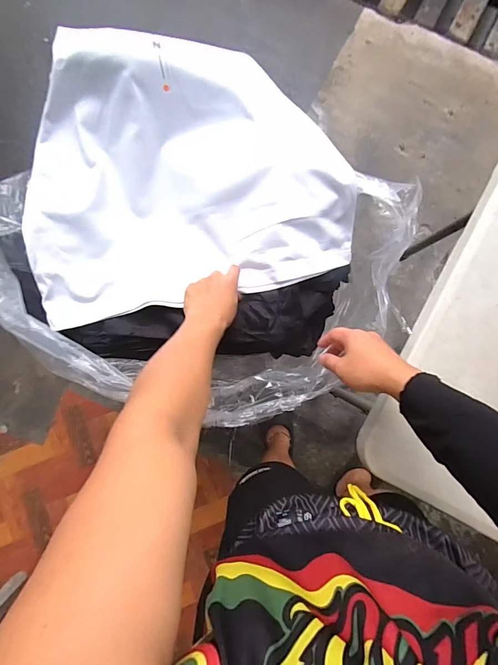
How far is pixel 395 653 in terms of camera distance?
206mm

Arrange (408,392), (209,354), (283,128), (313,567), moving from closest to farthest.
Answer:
(313,567), (408,392), (209,354), (283,128)

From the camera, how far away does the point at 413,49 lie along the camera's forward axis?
1396 millimetres

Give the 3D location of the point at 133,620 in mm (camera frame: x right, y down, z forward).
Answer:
(-57, 143, 181)

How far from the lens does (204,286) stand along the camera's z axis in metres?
0.56

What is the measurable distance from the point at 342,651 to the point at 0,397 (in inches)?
60.17

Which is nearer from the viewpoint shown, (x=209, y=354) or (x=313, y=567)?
(x=313, y=567)

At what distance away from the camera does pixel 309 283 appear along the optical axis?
648 millimetres

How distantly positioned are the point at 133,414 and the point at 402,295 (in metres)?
1.26

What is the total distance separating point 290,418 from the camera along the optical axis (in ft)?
4.28

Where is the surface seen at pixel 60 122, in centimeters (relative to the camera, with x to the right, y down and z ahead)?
(-31.9, -35.4, 61.6)

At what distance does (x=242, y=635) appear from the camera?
0.20m

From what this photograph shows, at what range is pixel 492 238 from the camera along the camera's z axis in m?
0.55

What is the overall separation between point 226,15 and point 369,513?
5.639ft

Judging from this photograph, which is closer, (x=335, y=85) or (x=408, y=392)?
(x=408, y=392)

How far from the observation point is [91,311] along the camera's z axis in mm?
643

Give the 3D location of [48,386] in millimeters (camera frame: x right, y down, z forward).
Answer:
(-714, 191, 1300)

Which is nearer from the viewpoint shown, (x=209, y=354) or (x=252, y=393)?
(x=209, y=354)

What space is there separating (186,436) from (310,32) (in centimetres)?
167.8

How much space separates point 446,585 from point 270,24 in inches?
69.92

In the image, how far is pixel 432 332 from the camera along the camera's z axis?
0.54m

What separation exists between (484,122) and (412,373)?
1439 mm

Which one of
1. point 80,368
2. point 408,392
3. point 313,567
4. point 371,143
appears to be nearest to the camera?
point 313,567
